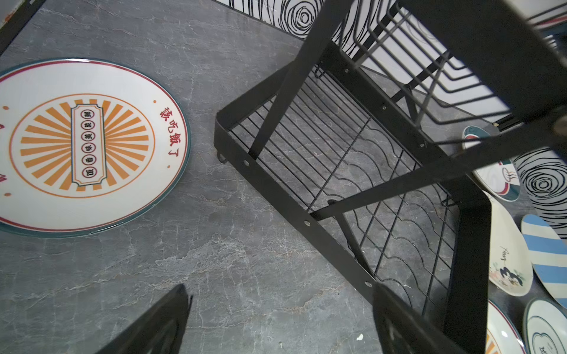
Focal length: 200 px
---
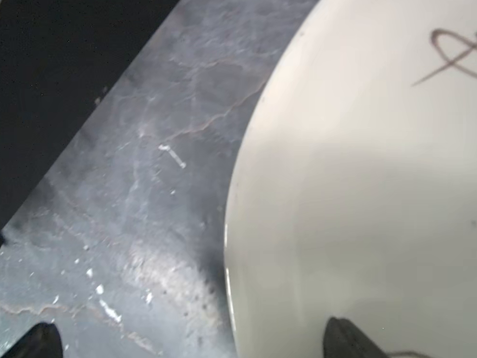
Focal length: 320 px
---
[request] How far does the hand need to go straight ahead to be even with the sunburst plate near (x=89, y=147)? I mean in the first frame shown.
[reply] 6.2 in
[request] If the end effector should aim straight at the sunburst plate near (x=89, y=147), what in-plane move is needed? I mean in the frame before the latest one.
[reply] 8.5 in left, 0.7 in up
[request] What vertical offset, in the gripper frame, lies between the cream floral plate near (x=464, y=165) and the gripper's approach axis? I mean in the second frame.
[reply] 1.8 in up
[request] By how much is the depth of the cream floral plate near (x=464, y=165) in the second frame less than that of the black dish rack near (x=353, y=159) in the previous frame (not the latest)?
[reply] 9.8 in
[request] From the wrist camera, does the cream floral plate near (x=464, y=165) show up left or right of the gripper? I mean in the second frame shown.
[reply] Right
